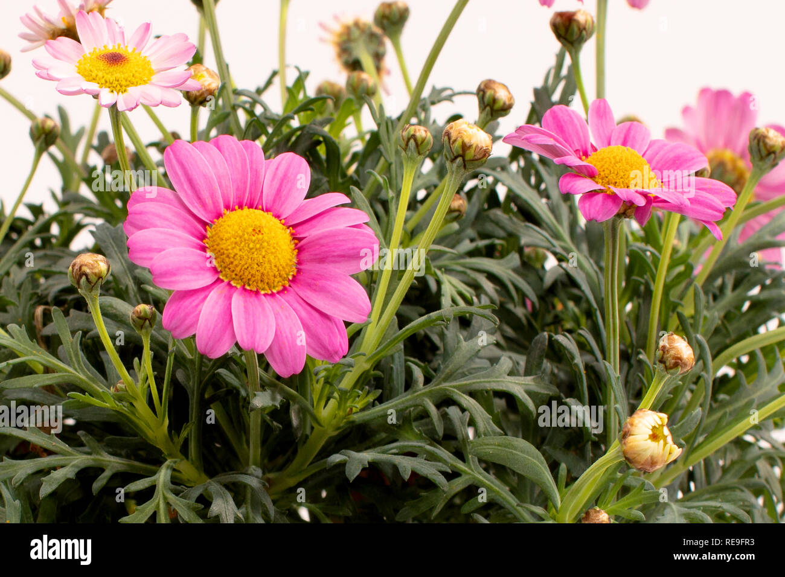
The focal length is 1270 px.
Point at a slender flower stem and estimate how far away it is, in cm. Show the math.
Position in the image: (611, 311)
Edge pixels: (611, 438), (613, 216)
Apparent span = sqrt((613 - 611)**2 + (438 - 216)**2) = 222 px
Physical span ~ 4.9 cm
Distance from the camera = focal length * physical span / apparent span = 1270 * 4.9 / 222 = 28.0 cm
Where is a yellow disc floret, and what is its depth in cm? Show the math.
Position in the image: (253, 250)
Edge pixels: (214, 223), (292, 276)
Apparent span = sqrt((292 - 214)**2 + (276 - 223)**2) = 94 px
Physical span ~ 1.8 cm
Distance from the camera = focal length * physical span / apparent span = 1270 * 1.8 / 94 = 24.3 cm
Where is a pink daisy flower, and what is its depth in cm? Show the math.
Position in the image: (251, 253)
Edge pixels: (143, 188), (348, 343)
Apparent span = sqrt((348 - 143)**2 + (343 - 188)**2) = 257 px
Physical span ~ 5.0 cm
Distance from the camera = focal length * physical span / apparent span = 1270 * 5.0 / 257 = 24.7 cm
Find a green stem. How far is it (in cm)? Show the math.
Position in the image: (395, 235)
Edge pixels: (374, 323), (413, 160)
Apparent span = sqrt((413 - 374)**2 + (323 - 160)**2) = 168 px
Physical span ~ 3.5 cm
Distance from the camera = focal length * physical span / apparent span = 1270 * 3.5 / 168 = 26.5 cm
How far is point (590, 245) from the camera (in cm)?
34.2
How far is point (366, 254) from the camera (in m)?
0.249
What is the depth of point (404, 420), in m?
0.279
